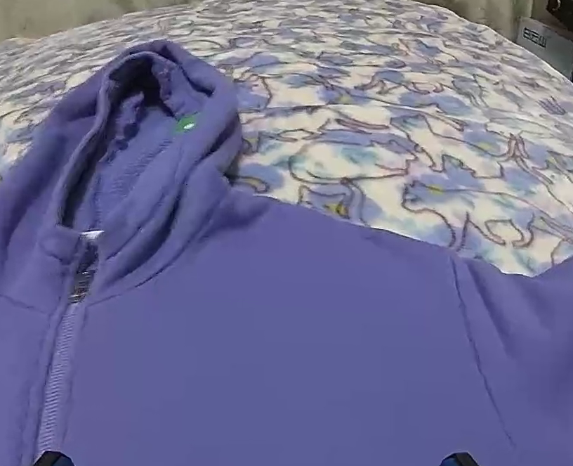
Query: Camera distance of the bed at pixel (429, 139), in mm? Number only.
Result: 407
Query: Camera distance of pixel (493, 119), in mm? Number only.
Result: 460
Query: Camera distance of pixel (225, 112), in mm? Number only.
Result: 345
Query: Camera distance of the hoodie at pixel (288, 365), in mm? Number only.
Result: 201
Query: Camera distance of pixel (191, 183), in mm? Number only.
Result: 288
